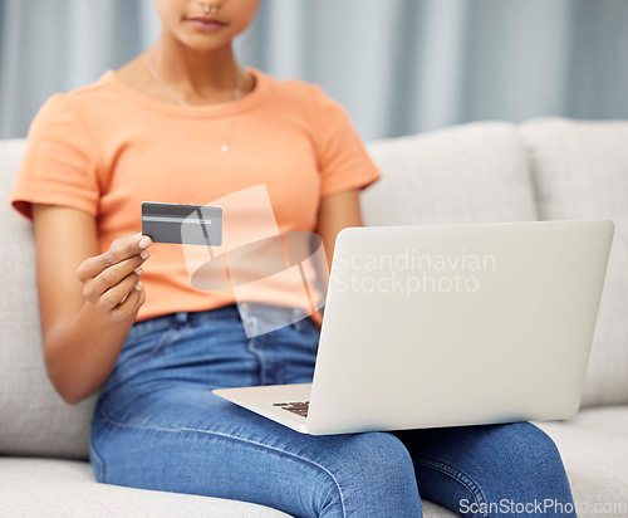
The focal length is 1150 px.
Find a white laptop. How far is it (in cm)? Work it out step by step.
Pixel: (447, 330)
Edge pixels: (217, 394), (602, 277)
Size in pixels = √((602 − 217)² + (394 − 277)²) = 402 px
True size ≈ 40.1 cm
Distance from the camera = focal length × true size ÷ size in pixels = 1150 × 40.1 ÷ 402 = 114.7 cm
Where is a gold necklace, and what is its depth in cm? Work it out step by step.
Pixel: (190, 108)
Edge pixels: (146, 63), (234, 126)
Size in pixels = √((234 − 146)² + (126 − 63)²) = 108 px
True size ≈ 14.2 cm
Distance from the camera = focal length × true size ÷ size in pixels = 1150 × 14.2 ÷ 108 = 151.2 cm
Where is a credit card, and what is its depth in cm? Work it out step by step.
Pixel: (182, 223)
Edge pixels: (142, 219), (221, 228)
Size in pixels = √((221 − 142)² + (228 − 219)²) = 80 px
True size ≈ 8.2 cm
Distance from the camera = focal length × true size ÷ size in pixels = 1150 × 8.2 ÷ 80 = 117.9 cm
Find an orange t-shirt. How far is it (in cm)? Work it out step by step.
Pixel: (190, 167)
Edge pixels: (19, 172), (373, 167)
Size in pixels = √((373 − 19)² + (172 − 167)²) = 354 px
True size ≈ 46.0 cm
Distance from the camera = focal length × true size ÷ size in pixels = 1150 × 46.0 ÷ 354 = 149.4 cm
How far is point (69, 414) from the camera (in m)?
1.50
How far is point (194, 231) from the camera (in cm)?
118.3
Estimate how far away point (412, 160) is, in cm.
175.4
